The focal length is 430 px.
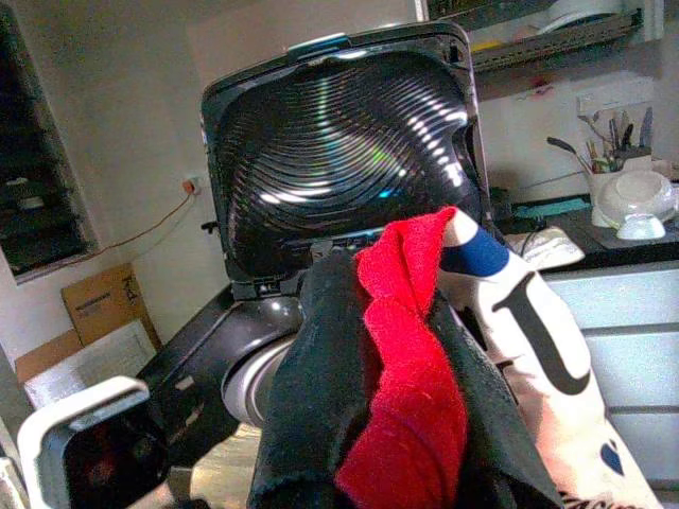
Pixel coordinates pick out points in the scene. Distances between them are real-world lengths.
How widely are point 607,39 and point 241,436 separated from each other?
4.192 ft

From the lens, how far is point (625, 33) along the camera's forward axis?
1102 millimetres

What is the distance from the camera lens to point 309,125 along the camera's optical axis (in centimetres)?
71.5

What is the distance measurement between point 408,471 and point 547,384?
65mm

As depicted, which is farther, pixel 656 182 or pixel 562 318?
pixel 656 182

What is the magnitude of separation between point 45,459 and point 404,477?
0.164m

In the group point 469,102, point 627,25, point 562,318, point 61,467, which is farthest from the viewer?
point 627,25

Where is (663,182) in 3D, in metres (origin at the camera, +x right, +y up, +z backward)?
(0.815, 0.167, -1.077)

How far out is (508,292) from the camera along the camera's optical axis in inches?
4.10

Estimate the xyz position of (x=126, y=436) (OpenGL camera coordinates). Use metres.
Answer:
(-0.089, -0.079, -0.180)

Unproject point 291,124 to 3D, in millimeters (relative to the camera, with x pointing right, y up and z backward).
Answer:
(-82, 211, -725)

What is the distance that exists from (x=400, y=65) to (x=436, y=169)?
0.557 ft

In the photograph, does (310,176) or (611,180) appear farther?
(611,180)

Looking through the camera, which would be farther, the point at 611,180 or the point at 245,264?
the point at 611,180

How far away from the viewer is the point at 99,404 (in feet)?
0.584

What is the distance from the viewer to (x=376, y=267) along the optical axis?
0.076 m

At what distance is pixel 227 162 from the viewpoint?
0.775m

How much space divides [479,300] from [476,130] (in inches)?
24.25

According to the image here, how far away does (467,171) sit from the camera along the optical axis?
0.659m

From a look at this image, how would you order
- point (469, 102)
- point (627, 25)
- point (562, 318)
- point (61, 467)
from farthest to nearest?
point (627, 25), point (469, 102), point (61, 467), point (562, 318)

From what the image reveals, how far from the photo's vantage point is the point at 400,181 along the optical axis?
0.678 metres

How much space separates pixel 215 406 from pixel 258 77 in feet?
1.774

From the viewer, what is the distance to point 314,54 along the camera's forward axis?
2.305 ft
